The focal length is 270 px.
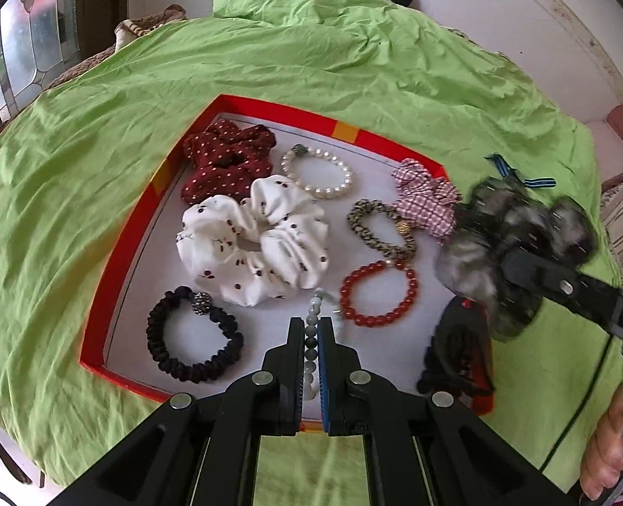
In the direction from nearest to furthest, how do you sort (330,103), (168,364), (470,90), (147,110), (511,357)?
1. (168,364)
2. (511,357)
3. (147,110)
4. (330,103)
5. (470,90)

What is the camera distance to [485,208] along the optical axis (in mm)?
108

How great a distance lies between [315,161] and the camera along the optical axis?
0.243m

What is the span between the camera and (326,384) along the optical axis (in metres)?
0.076

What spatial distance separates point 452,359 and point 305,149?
0.711 feet

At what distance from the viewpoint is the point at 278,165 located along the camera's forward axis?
227mm

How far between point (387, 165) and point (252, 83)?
211 mm

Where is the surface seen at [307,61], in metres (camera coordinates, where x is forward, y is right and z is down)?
(0.367, -0.007, -0.326)

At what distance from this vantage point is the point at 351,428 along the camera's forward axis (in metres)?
0.063

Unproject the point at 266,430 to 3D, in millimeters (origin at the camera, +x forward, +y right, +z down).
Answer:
(64, -13, 52)

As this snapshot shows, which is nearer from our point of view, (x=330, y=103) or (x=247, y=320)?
(x=247, y=320)

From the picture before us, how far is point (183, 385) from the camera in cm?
12.3

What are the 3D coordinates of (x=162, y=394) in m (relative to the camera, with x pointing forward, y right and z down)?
(0.111, -0.080, 0.076)

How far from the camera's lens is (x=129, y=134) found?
20.0 centimetres

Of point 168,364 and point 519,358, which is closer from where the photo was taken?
point 168,364

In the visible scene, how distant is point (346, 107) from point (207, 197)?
0.258 metres

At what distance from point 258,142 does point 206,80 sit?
18.1 centimetres

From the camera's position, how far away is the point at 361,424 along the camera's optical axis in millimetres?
63

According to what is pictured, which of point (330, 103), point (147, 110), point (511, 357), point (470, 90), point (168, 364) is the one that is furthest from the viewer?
point (470, 90)

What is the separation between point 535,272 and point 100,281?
227mm

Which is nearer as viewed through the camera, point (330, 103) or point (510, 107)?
point (330, 103)

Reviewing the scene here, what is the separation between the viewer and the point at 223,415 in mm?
60

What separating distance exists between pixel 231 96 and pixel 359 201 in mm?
169
